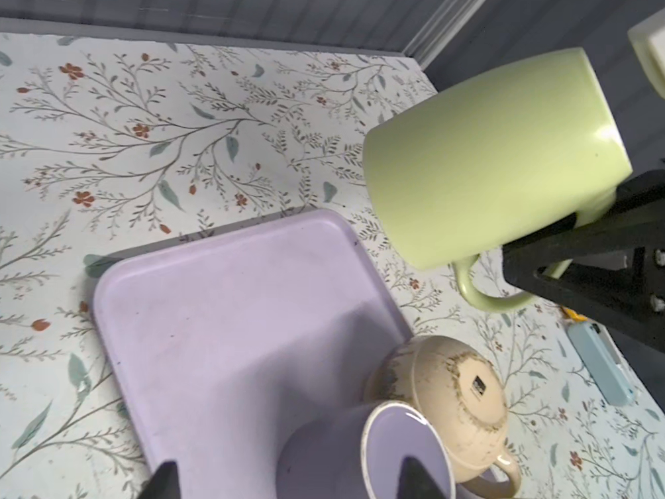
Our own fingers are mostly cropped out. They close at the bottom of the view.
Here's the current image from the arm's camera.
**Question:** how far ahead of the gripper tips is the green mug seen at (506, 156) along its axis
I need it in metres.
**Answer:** Close to 0.125 m.

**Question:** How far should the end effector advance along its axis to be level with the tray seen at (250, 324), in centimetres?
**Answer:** Around 22.9 cm to go.

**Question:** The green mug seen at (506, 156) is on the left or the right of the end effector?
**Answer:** Right.

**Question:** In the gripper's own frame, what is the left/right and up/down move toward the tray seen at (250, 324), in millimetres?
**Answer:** It's 27 mm left and 137 mm down.

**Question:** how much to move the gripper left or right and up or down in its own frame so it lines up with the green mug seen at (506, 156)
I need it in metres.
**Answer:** You'd move 0.098 m right and 0.027 m up.

